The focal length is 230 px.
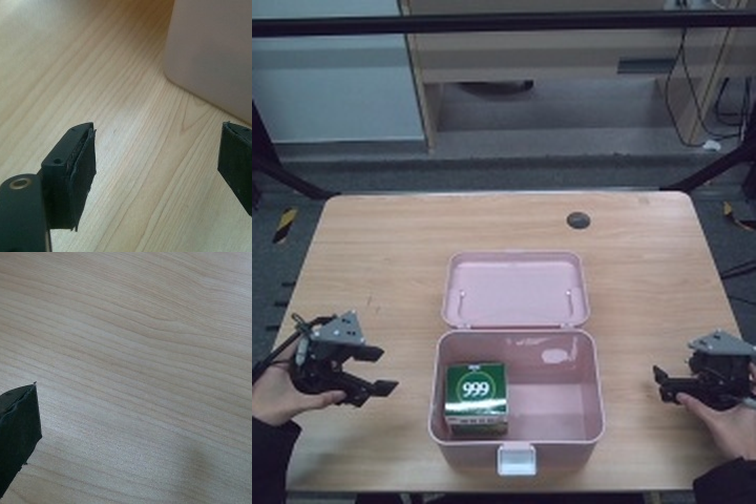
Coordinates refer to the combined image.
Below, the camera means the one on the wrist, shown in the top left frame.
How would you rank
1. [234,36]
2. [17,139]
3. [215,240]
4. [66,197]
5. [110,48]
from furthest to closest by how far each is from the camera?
[110,48]
[17,139]
[215,240]
[234,36]
[66,197]

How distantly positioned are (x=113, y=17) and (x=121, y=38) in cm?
2.8

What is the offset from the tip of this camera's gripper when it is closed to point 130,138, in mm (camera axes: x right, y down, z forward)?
(-10, 3, 73)

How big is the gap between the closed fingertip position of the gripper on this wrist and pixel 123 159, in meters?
0.071

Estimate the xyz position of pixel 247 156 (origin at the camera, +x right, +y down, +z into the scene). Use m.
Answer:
(0.043, 0.011, 0.080)

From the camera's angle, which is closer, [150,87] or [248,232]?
[248,232]

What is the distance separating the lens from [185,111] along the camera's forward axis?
0.195 m

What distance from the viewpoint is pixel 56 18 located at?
228 millimetres

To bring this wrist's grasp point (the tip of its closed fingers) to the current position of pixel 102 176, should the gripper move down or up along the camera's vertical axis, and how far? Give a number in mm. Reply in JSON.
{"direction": "down", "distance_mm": 31}

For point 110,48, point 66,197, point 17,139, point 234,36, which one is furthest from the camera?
point 110,48

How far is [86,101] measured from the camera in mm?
196

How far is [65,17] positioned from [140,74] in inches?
3.88

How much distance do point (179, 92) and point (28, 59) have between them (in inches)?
5.55

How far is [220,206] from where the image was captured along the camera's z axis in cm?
16.7

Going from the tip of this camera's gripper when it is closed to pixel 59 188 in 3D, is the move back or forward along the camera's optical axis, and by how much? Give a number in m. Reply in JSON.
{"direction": "back", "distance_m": 0.041}

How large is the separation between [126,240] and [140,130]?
8.2 cm

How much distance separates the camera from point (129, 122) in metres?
0.190

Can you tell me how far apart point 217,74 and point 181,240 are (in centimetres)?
12.3

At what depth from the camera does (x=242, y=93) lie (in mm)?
168

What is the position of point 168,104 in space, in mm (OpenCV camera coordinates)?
(37, -19, 197)

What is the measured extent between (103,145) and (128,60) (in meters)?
0.085

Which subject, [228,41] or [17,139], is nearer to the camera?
[228,41]

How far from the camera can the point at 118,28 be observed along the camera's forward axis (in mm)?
226

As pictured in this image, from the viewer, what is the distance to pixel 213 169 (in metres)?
0.177

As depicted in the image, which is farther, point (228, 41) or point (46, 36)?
point (46, 36)

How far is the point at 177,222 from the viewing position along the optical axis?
0.534ft

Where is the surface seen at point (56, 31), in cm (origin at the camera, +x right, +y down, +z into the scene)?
(-6.8, -9.2, 22.2)
